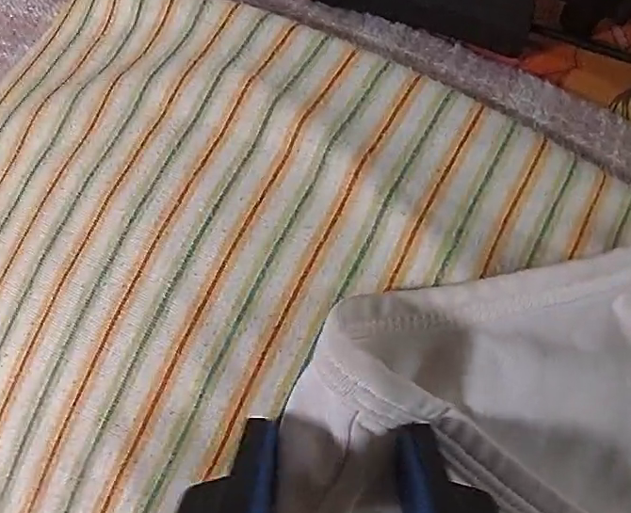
1. From the camera's point of view, how much farther is the point at (x=538, y=127) than the point at (x=350, y=485)?
A. 4.3cm
B. 2.6cm
C. 1.6cm
D. 0.9cm
A. 4.3cm
2. From the camera's point of view, how much farther is the point at (x=259, y=70) than the point at (x=8, y=505)?
A. 1.1cm
B. 2.0cm
C. 3.6cm
C. 3.6cm
3. From the camera's point of view, how much farther is the point at (x=86, y=100) than the point at (x=539, y=339)?
A. 1.0cm
B. 0.5cm
C. 4.6cm
D. 2.2cm
D. 2.2cm
4. Checking: how far is the point at (x=516, y=339) from my camera right now?
A. 28.6cm
B. 13.4cm
C. 130.1cm
D. 61.0cm
B. 13.4cm
5. Distance of the point at (x=259, y=70) relative to the point at (x=538, y=127)?
A. 13.1cm
B. 20.8cm
C. 8.3cm
D. 33.1cm
C. 8.3cm
6. distance the point at (x=86, y=100) and the point at (x=8, y=505)
A. 11.4cm
B. 4.3cm
C. 18.5cm
D. 7.0cm
A. 11.4cm
